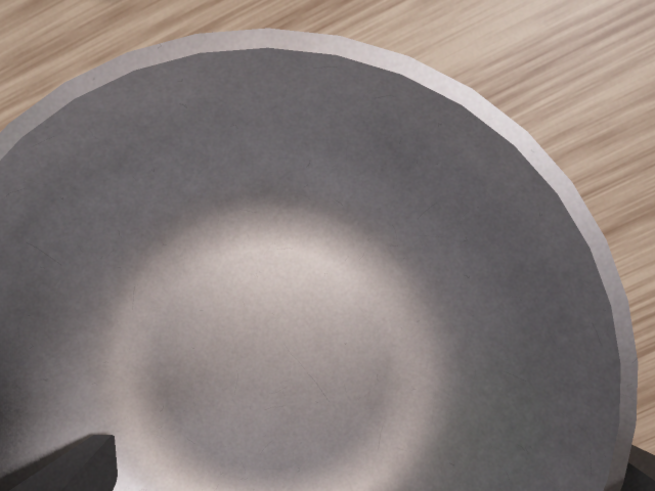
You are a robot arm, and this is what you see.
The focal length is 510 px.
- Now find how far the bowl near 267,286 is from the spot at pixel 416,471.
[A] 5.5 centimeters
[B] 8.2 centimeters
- A
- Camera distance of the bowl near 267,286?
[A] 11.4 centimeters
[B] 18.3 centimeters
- A
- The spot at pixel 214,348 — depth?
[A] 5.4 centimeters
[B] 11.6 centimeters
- B
